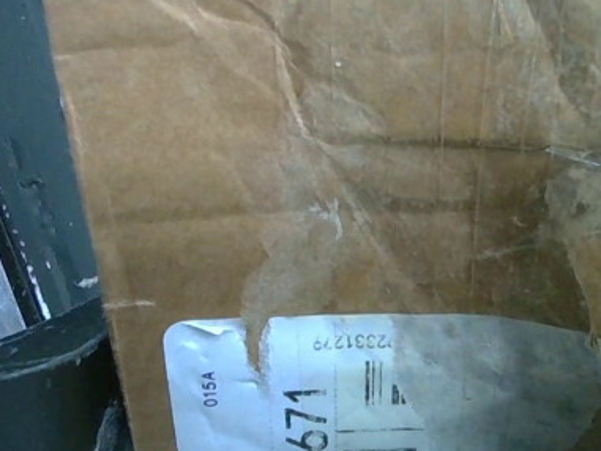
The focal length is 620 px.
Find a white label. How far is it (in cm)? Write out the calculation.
Location: (380, 424)
Endpoints: (175, 425), (589, 425)
Span in the image = 589 − 175 = 414 px
True span ≈ 5.2 cm
Depth = focal length × true span / span in the image = 620 × 5.2 / 414 = 7.8 cm
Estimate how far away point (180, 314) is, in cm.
7.1
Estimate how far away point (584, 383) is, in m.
0.077
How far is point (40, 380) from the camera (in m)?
0.060
